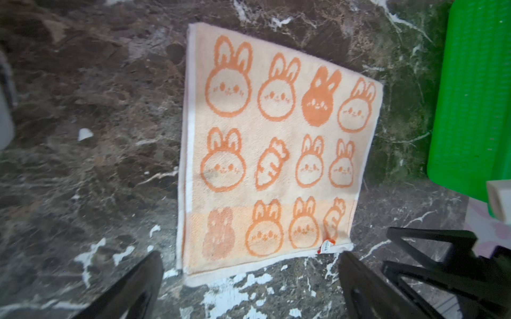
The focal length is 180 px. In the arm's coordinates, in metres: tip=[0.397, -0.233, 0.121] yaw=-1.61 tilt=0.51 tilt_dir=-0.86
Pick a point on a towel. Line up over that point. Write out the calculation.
Towel: pixel (281, 113)
Spot straight below the gripper: (207, 195)
Gap right in the image ~ 0.088 m
Gap up in the image ~ 0.086 m
Image right, in the arm's axes = (cos(yaw), sin(yaw)) = (cos(-1.61), sin(-1.61)) = (-0.039, -0.999)
Image up, in the arm's axes = (-sin(yaw), cos(yaw)) = (0.999, -0.039)
Move = gap right * image right + gap up * image up = 0.088 * (-0.039, -0.999) + 0.086 * (0.999, -0.039) = (0.082, -0.091) m
New position = tip + move = (0.397, -0.233) + (0.082, -0.091) = (0.479, -0.324) m
Length of the move = sqrt(0.082**2 + (-0.091)**2) = 0.122 m
Lined up already (within 0.02 m)? 0.122 >= 0.02, so no
